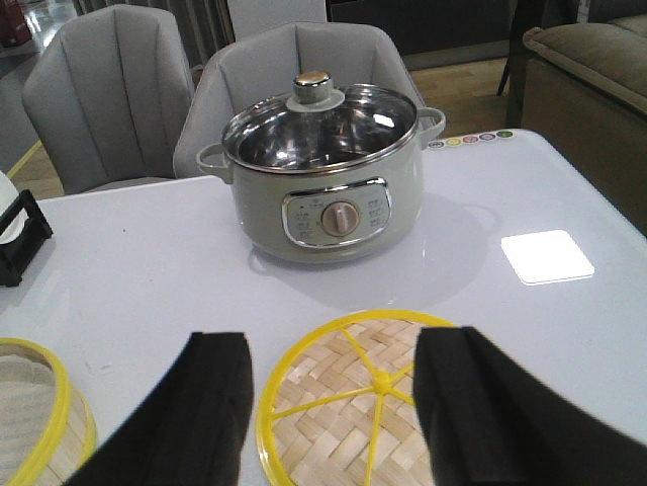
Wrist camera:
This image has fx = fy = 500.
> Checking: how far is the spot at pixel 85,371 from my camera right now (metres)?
about 0.523 metres
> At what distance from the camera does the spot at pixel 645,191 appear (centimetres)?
about 113.6 centimetres
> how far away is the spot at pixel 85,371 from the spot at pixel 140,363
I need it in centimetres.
about 5.8 centimetres
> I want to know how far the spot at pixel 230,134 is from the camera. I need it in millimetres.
about 613 millimetres
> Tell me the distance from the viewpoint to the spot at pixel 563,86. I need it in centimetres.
about 141.2 centimetres
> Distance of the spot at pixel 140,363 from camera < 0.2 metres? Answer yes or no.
no
